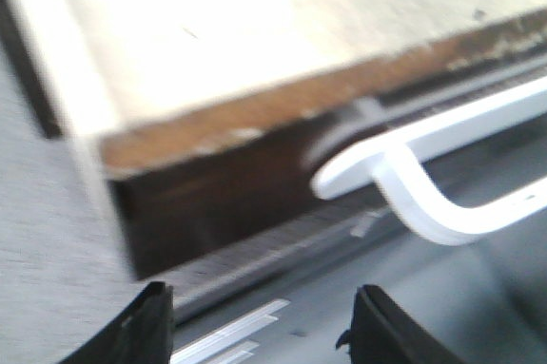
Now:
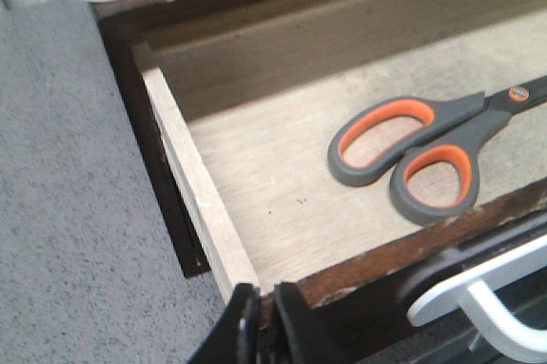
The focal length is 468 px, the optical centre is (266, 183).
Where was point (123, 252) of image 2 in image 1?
out of view
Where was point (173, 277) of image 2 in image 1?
[32, 139]
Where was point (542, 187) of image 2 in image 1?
[500, 28]
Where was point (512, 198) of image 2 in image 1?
[466, 37]
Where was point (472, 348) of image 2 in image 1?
[358, 233]
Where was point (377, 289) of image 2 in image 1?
[285, 138]
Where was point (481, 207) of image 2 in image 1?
[429, 43]
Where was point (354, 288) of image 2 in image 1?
[257, 132]
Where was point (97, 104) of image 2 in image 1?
out of view
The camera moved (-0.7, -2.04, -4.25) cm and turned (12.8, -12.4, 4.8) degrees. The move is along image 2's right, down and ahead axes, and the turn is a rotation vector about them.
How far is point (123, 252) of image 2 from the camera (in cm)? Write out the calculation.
In image 1: out of view, so can't triangulate
Depth by eye ~ 37.3 cm
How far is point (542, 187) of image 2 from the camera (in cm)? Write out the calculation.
In image 1: (500, 28)
Lens distortion: small
Corrected for the turn = (500, 28) rotated by (-12.8, 12.4, -4.8) degrees = (614, 100)
Parallax in y = 100 - 187 = -87 px
Pixels from centre = 100 - 183 = -83 px
Depth = (focal length * move down - pixels from centre * move ahead) / parallax = (468 * (-2.04) - (-83) * (-4.25)) / (-87) = (-954.72 - 352.75) / (-87) = -1307.47 / (-87) = 15.0 cm
